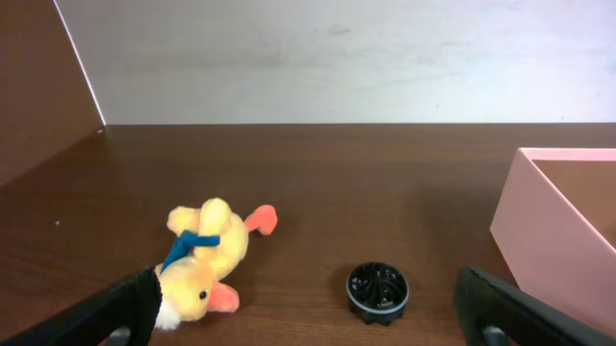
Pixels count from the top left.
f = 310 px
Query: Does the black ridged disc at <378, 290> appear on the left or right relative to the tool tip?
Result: Right
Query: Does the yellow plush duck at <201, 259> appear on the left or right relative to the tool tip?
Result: Left
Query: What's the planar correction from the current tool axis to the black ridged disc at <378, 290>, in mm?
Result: Right: 59 mm, down: 132 mm
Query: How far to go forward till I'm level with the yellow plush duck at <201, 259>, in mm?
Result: 137 mm
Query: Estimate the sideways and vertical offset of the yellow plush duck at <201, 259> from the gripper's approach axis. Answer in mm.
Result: Left: 92 mm, down: 112 mm
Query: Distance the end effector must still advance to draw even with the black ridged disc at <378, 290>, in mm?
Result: 122 mm
